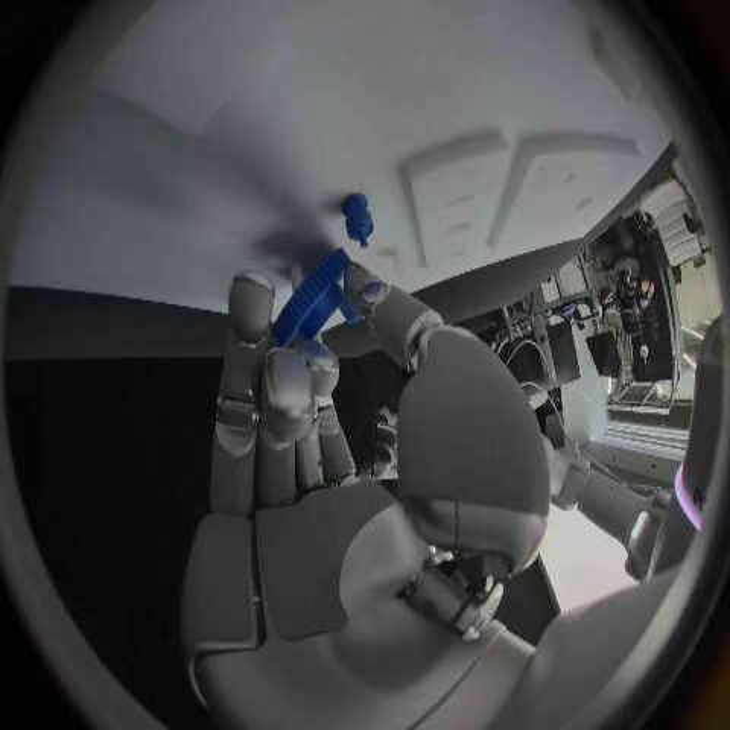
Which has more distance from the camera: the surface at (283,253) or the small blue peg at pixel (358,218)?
surface at (283,253)
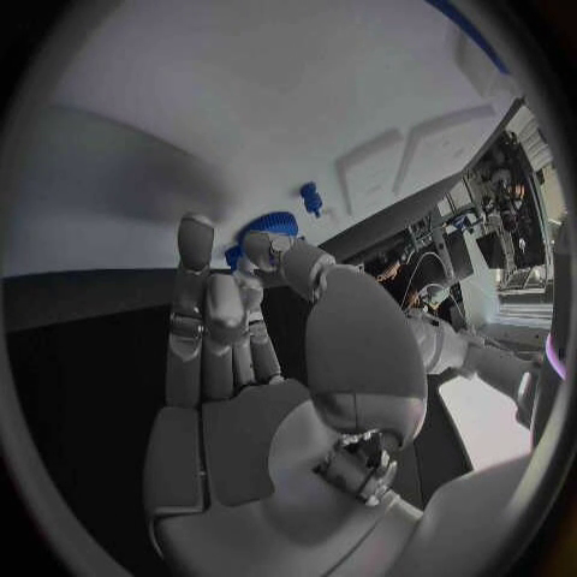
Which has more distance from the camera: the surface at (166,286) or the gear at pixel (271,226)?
surface at (166,286)
